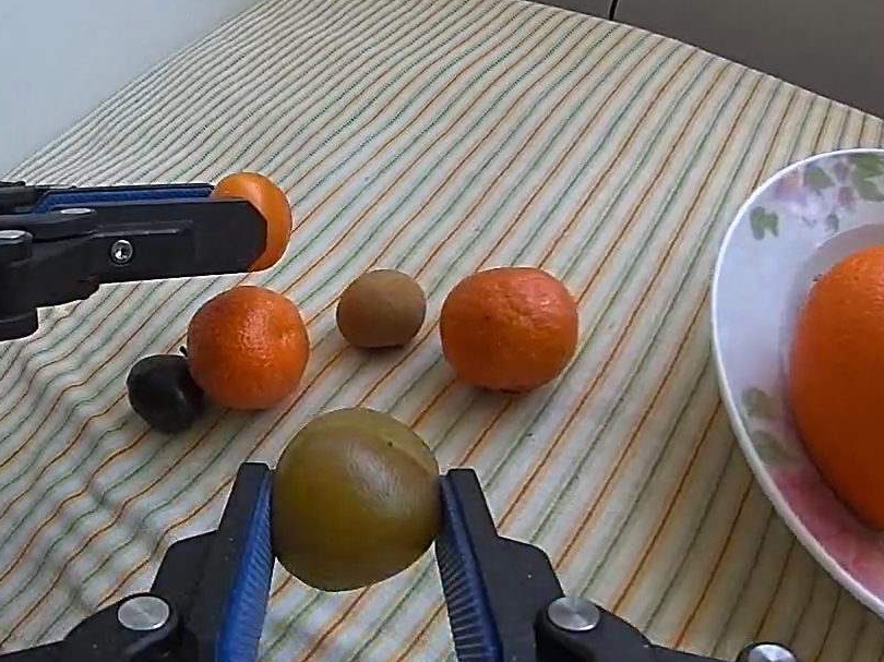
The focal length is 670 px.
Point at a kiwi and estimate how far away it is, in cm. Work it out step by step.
Location: (382, 309)
Opposite edges: (381, 269), (381, 350)
Size in pixels = 350 - 269 = 81 px
True size: about 2.5 cm
Distance from the camera = focal length * true size / size in pixels = 670 * 2.5 / 81 = 20.7 cm
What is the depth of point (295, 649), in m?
0.152
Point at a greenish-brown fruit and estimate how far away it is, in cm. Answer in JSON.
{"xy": [357, 496], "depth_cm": 10.5}
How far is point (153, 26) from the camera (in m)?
0.382
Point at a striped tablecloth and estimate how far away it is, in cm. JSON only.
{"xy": [562, 87], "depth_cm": 28.3}
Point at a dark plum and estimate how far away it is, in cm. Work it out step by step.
Location: (164, 393)
Opposite edges: (146, 356), (183, 432)
Size in pixels = sqrt((183 - 146)^2 + (432 - 356)^2) = 85 px
True size: about 2.6 cm
Distance from the camera = focal length * true size / size in pixels = 670 * 2.6 / 85 = 20.5 cm
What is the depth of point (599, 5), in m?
0.434
